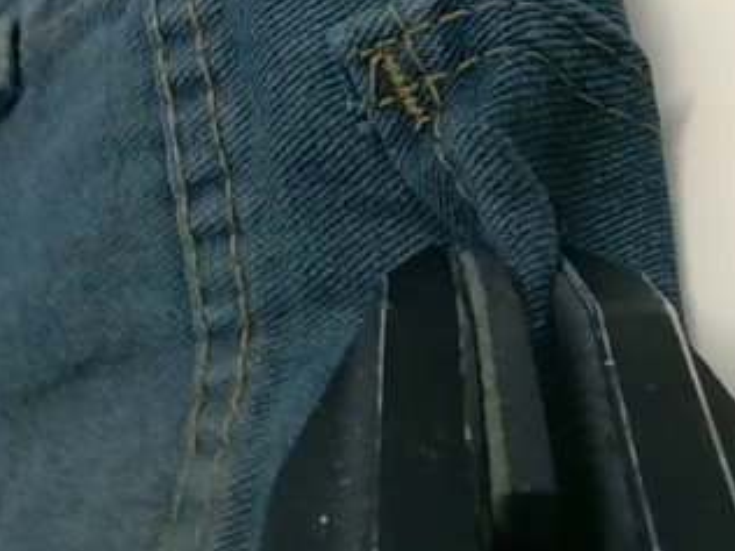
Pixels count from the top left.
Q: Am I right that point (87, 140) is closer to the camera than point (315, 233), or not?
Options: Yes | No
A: No
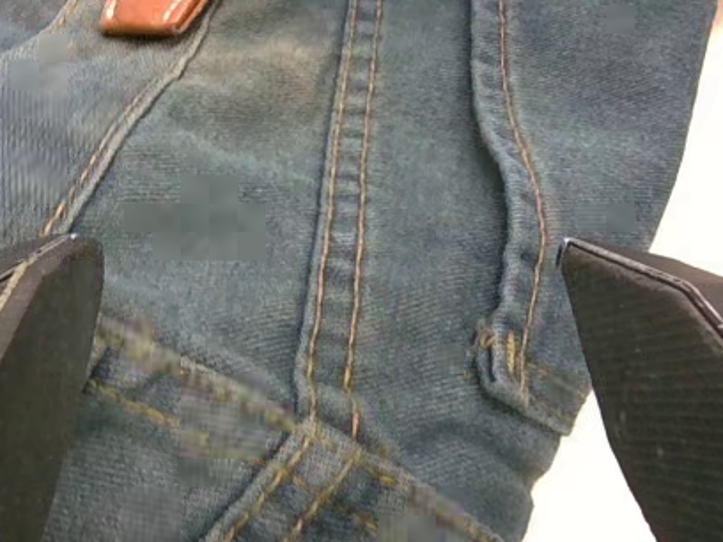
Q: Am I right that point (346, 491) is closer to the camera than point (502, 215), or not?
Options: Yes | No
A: Yes
